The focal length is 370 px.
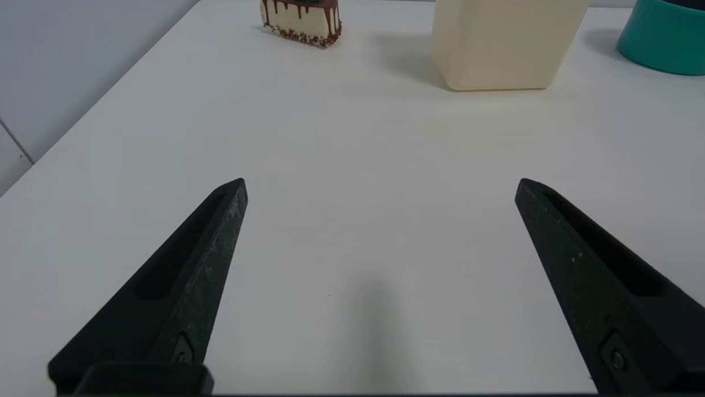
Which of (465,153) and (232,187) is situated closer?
(232,187)

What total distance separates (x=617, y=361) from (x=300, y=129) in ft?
0.904

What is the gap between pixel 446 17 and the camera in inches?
13.92

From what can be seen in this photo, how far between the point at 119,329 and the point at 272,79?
348mm

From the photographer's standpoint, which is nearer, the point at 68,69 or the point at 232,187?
the point at 232,187

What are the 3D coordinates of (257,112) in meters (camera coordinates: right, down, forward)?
(-0.086, -0.078, 0.335)

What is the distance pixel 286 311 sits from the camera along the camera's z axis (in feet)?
0.647

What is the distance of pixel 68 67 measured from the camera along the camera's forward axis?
31.8 centimetres

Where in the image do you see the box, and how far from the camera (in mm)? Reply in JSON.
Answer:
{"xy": [507, 41], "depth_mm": 328}

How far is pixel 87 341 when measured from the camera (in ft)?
0.213

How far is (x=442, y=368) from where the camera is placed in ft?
0.581

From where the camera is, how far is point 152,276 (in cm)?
8.1

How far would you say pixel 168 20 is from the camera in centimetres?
48.8

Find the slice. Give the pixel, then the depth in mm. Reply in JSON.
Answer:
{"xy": [300, 17], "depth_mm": 424}

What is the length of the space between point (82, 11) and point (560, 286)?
16.90 inches

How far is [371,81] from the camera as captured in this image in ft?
1.243

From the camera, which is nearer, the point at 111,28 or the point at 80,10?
the point at 80,10

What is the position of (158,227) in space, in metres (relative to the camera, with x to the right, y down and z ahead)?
(-0.125, 0.019, 0.237)

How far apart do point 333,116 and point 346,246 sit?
0.483ft
